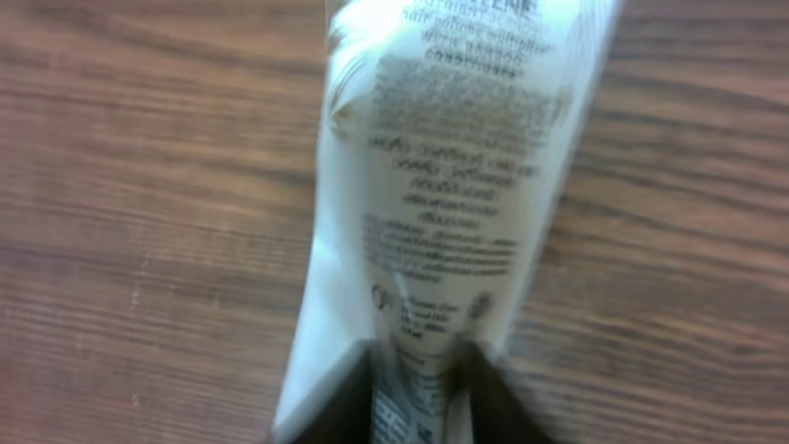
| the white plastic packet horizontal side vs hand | Right. |
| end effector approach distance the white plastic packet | 3.9 cm. |
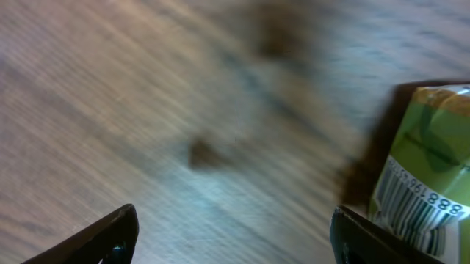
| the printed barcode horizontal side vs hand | Right. |
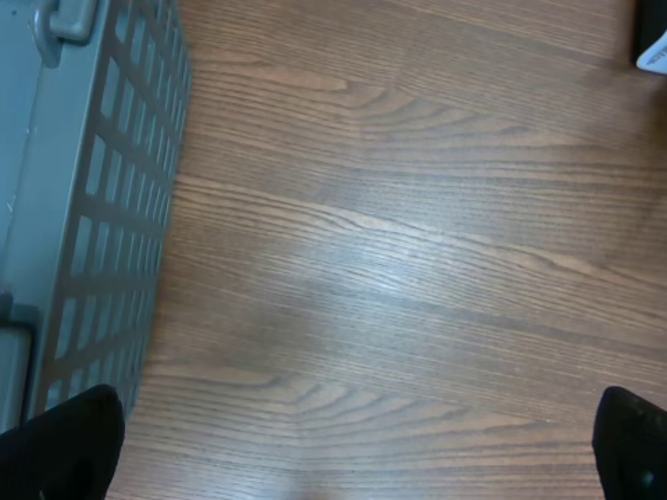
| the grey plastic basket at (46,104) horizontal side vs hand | Left. |
